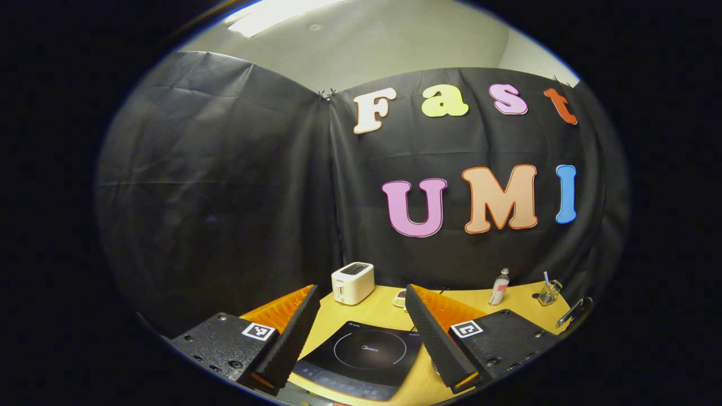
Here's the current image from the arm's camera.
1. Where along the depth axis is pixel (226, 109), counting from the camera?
44.2 centimetres
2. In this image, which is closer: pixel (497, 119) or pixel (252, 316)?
Pixel (252, 316)
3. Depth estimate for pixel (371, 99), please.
85.3 centimetres
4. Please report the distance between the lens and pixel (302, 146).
79.5 centimetres
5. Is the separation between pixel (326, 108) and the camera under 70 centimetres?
No
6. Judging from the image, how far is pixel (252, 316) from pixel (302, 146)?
84.8 centimetres
